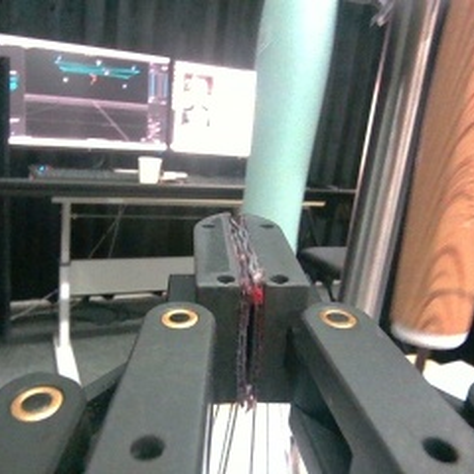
Question: Give me the width of the monitor seen at (89,93), please.
Answer: 0.33m

Question: Depth reading at the monitor seen at (89,93)?
Answer: 1.46m

Question: How long is the monitor seen at (89,93) please?
Answer: 0.54m

